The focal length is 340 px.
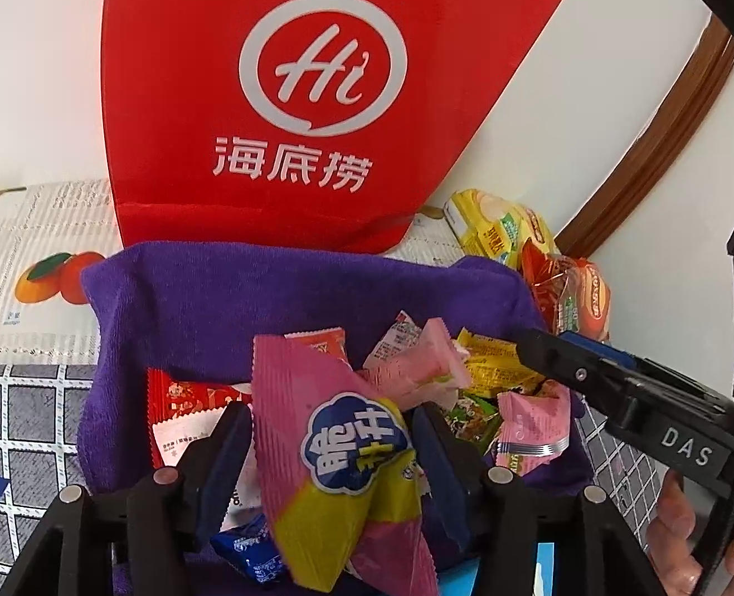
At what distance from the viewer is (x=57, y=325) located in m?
0.155

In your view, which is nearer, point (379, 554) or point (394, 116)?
point (379, 554)

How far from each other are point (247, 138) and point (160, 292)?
0.105 m

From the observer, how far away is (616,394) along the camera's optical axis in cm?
9.4

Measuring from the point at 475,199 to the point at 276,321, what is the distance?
266 mm

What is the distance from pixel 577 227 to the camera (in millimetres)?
572

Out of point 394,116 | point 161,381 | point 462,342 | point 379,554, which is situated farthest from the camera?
point 462,342

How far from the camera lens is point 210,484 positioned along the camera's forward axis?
0.223 feet

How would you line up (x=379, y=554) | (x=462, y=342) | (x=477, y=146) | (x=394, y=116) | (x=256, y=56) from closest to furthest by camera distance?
(x=379, y=554) → (x=256, y=56) → (x=394, y=116) → (x=462, y=342) → (x=477, y=146)

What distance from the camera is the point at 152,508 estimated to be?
0.053m

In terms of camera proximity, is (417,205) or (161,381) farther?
(417,205)

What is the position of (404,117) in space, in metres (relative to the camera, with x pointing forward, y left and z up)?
(0.180, -0.024, 0.106)

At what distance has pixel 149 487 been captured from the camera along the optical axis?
59mm

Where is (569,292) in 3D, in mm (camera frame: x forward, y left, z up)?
(323, -219, 10)

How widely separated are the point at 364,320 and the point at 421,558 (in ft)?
0.566

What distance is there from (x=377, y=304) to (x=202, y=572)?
0.212 metres

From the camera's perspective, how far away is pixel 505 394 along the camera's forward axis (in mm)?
214

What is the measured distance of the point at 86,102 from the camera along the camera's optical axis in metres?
0.175

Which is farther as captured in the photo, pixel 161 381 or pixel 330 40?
pixel 161 381

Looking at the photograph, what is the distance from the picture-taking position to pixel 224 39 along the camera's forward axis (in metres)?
0.114

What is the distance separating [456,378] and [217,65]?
208 millimetres

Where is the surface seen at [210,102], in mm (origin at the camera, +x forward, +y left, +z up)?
(141, 76, 102)

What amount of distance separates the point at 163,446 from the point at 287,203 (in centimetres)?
16.5
